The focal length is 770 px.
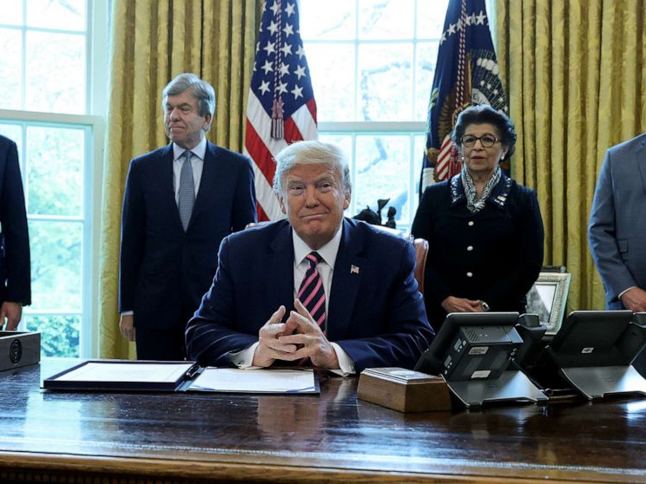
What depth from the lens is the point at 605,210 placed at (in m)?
3.48

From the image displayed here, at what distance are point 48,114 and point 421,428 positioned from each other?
387 centimetres

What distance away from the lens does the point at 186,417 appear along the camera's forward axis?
4.69 feet

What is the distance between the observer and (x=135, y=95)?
444cm

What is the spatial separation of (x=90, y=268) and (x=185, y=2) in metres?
1.69

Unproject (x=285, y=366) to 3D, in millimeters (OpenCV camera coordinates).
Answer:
(-99, 326, 2022)

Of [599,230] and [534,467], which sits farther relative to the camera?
[599,230]

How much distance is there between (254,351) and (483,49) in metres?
2.79

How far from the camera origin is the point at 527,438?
1.32 m

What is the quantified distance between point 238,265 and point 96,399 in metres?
0.79

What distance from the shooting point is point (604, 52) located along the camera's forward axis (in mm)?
4254

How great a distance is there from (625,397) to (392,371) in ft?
1.80

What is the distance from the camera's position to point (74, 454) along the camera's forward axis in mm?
1171

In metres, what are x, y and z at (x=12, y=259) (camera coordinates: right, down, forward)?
(-1.34, 0.08, 3.30)

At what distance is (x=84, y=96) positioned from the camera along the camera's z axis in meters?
4.73

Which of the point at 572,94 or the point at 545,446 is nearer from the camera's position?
the point at 545,446

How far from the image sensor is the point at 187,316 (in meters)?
3.39

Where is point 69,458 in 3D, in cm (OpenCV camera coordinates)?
(-38, 33, 116)

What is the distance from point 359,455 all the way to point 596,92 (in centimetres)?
362

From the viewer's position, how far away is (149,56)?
4.46 meters

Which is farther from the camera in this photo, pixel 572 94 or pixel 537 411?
pixel 572 94

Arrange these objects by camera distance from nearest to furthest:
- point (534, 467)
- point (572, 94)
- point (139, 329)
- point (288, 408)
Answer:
point (534, 467) < point (288, 408) < point (139, 329) < point (572, 94)

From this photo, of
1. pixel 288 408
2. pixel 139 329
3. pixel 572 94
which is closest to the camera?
pixel 288 408
